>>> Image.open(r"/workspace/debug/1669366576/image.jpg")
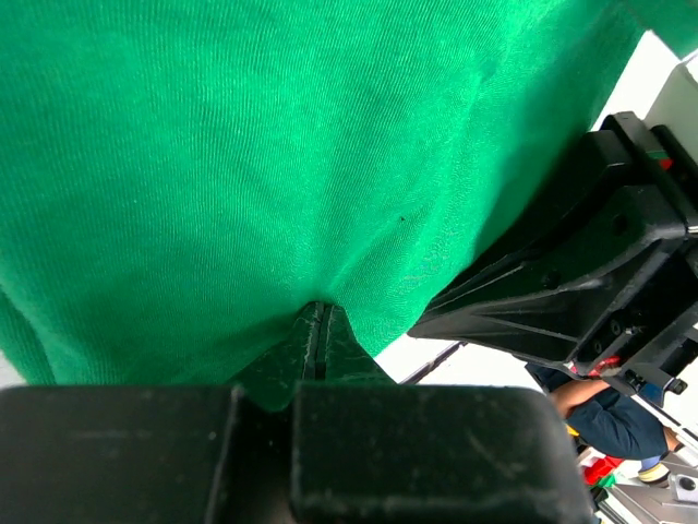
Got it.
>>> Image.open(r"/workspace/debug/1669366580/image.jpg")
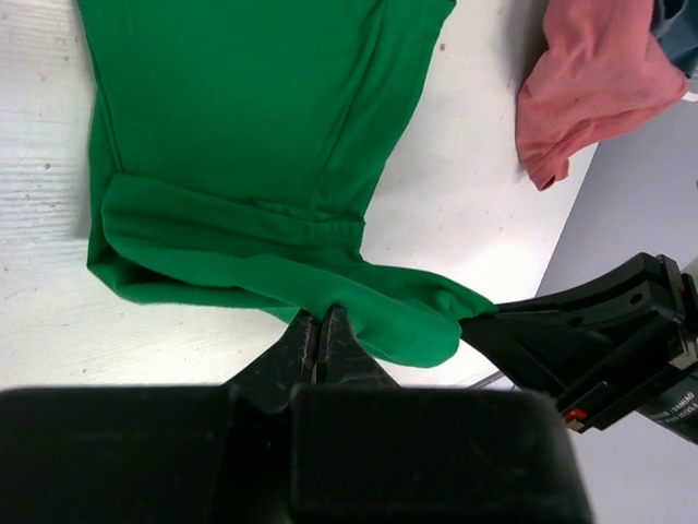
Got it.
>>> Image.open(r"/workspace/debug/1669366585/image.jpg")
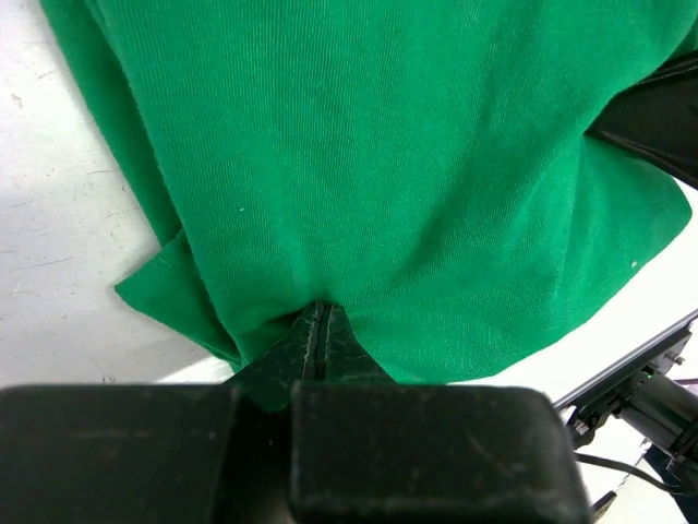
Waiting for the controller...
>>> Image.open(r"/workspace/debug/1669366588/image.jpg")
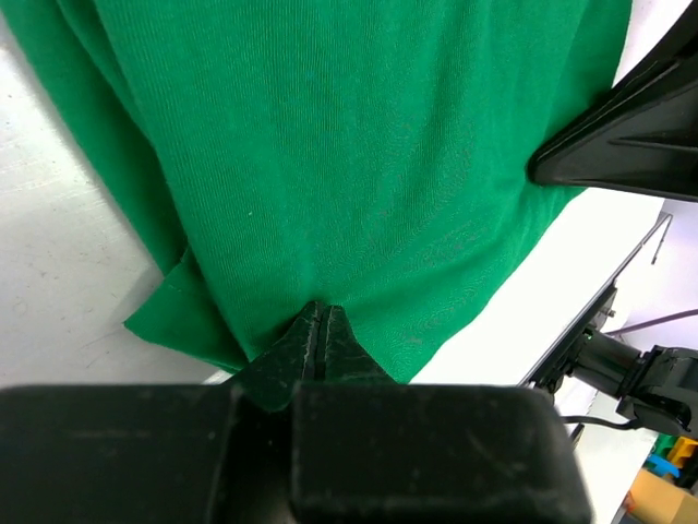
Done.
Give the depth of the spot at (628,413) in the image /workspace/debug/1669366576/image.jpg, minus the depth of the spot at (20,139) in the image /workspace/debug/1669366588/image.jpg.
125.9 cm.
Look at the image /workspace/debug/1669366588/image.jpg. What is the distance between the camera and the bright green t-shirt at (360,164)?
13.5 cm.
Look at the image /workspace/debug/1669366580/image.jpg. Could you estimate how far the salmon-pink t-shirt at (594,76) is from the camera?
37.8 cm.
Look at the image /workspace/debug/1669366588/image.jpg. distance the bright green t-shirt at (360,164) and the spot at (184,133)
5.8 cm.
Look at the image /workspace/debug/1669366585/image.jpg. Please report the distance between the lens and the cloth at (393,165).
12.6 cm.
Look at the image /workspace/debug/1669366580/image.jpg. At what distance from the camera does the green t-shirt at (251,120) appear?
26.9 cm.
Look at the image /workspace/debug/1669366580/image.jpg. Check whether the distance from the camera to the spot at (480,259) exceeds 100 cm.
No.
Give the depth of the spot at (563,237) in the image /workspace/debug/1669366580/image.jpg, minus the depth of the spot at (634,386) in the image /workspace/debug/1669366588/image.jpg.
28.3 cm.
